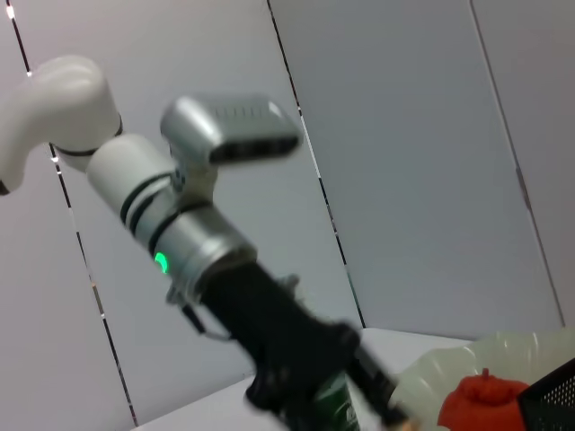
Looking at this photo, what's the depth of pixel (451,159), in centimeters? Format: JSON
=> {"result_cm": 68.5}
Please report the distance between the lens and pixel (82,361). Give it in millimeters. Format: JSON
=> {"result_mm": 803}
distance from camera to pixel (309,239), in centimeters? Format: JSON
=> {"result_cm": 95.1}
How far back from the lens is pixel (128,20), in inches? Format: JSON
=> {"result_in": 34.2}
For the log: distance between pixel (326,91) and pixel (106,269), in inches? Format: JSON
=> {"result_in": 17.4}
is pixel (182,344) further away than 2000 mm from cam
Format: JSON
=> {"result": false}
